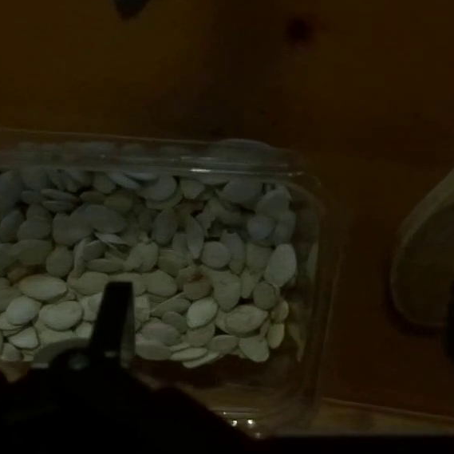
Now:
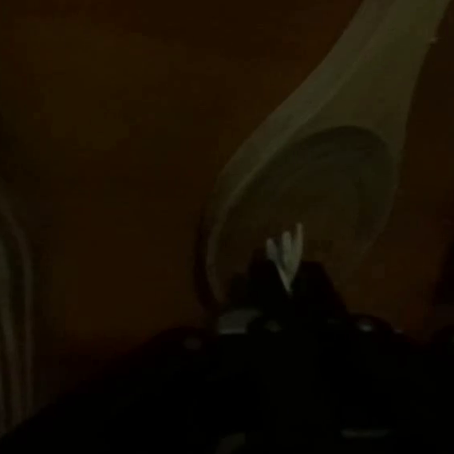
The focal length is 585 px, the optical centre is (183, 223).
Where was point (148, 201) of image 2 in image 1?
[379, 241]
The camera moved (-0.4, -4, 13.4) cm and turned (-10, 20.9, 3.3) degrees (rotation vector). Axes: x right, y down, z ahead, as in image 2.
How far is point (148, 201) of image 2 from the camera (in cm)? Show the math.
Same point in image 1: (379, 241)
Lens distortion: small
With the camera's turn undone = (379, 241) rotated by (10, -20.9, -3.3) degrees = (157, 134)
Parallax in y = 134 − 201 = -67 px
Pixels from centre = 134 − 223 = -89 px
Depth = (focal length × move down − pixels from centre × move ahead) / parallax = (585 × (-4) − (-89) × 13.4) / (-67) = (-2340 − (-1192.6)) / (-67) = -1147.4 / (-67) = 17.1 cm
